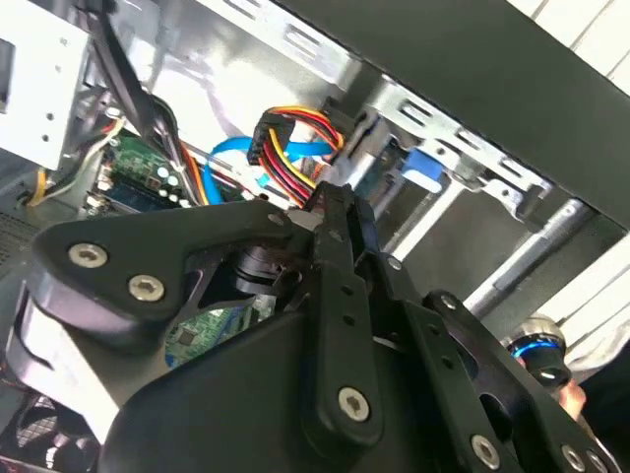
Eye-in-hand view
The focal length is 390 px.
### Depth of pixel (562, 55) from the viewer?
0.125 meters

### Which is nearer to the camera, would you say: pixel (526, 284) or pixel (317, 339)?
pixel (317, 339)

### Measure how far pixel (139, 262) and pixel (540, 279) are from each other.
0.167 meters

